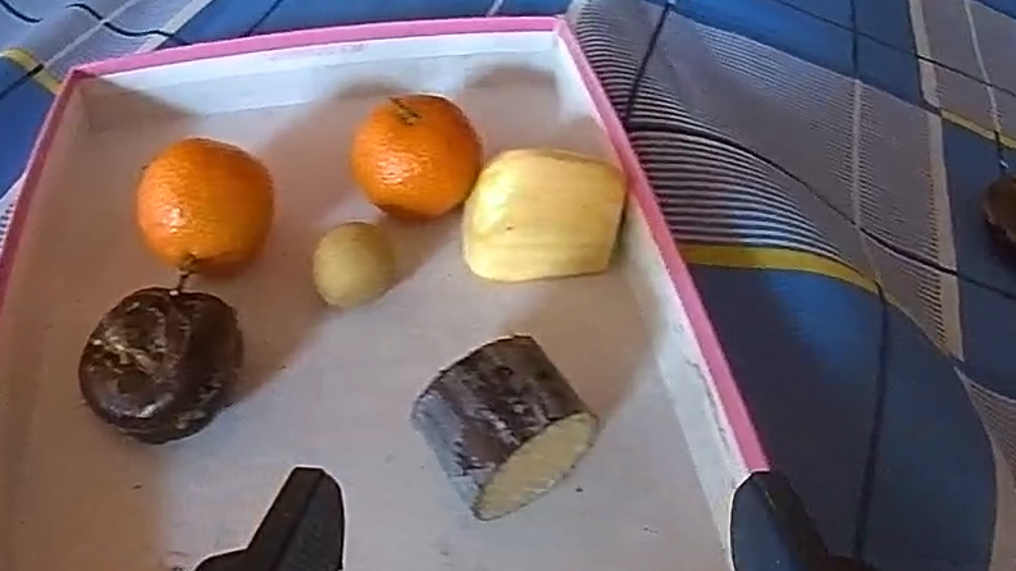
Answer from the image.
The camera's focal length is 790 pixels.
**Question:** Panning which way, left or right, would bring the blue checked cloth near (914, 362) through the centre of the view before it exits?
**Answer:** Right

**Question:** Viewed upside down, would the pale yellow fruit near (351, 264) look lower in the photo than the dark round fruit near (159, 362)?
**Answer:** Yes

**Question:** In a list sorted by increasing x-coordinate, would an object exactly at the image centre come after or before the pale yellow fruit near (351, 264)?
**Answer:** After

**Question:** Setting something down next to the dark round fruit near (159, 362) but not between the pale yellow fruit near (351, 264) and the dark round fruit near (159, 362), which side of the dark round fruit near (159, 362) should it go, right or left?
**Answer:** Left

